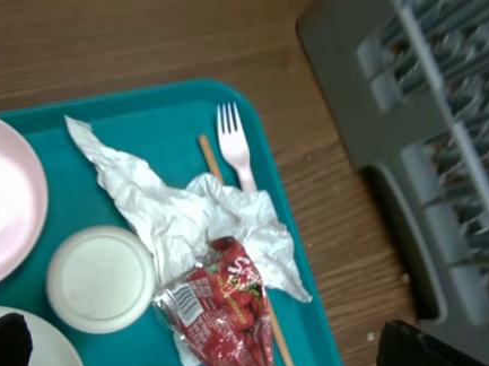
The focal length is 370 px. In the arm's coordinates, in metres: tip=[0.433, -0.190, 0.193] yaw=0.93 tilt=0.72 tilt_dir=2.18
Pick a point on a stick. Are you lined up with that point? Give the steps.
Stick: pixel (206, 146)
Going straight down, the gripper lands at: (149, 307)
Error right in the image ≈ 0.051 m
Error up in the image ≈ 0.127 m
Image right, in the arm's axes = (cos(yaw), sin(yaw)) = (cos(0.93), sin(0.93)) = (0.598, 0.802)
Image up, in the arm's axes = (-sin(yaw), cos(yaw)) = (-0.802, 0.598)
Move = error right × image right + error up × image up = 0.051 × (0.598, 0.802) + 0.127 × (-0.802, 0.598) = (-0.071, 0.117) m
New position = tip + move = (0.433, -0.190) + (-0.071, 0.117) = (0.362, -0.073) m
Distance to move = √((-0.071)² + 0.117²) = 0.137 m
Lined up (within 0.02 m)? 0.137 ≥ 0.02, so no
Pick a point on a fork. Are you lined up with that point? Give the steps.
Fork: pixel (230, 131)
Going straight down, the gripper lands at: (149, 307)
Error right in the image ≈ 0.073 m
Error up in the image ≈ 0.142 m
Image right, in the arm's axes = (cos(yaw), sin(yaw)) = (cos(0.93), sin(0.93)) = (0.598, 0.802)
Image up, in the arm's axes = (-sin(yaw), cos(yaw)) = (-0.802, 0.598)
Move = error right × image right + error up × image up = 0.073 × (0.598, 0.802) + 0.142 × (-0.802, 0.598) = (-0.070, 0.143) m
New position = tip + move = (0.433, -0.190) + (-0.070, 0.143) = (0.363, -0.047) m
Distance to move = √((-0.070)² + 0.143²) = 0.159 m
Lined up (within 0.02 m)? 0.159 ≥ 0.02, so no
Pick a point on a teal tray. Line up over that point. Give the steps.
Teal tray: pixel (150, 120)
Going straight down, the gripper lands at: (149, 307)
Error right in the image ≈ 0.004 m
Error up in the image ≈ 0.145 m
Image right, in the arm's axes = (cos(yaw), sin(yaw)) = (cos(0.93), sin(0.93)) = (0.598, 0.802)
Image up, in the arm's axes = (-sin(yaw), cos(yaw)) = (-0.802, 0.598)
Move = error right × image right + error up × image up = 0.004 × (0.598, 0.802) + 0.145 × (-0.802, 0.598) = (-0.114, 0.090) m
New position = tip + move = (0.433, -0.190) + (-0.114, 0.090) = (0.319, -0.100) m
Distance to move = √((-0.114)² + 0.090²) = 0.145 m
Lined up before moving (within 0.02 m)? 0.145 ≥ 0.02, so no
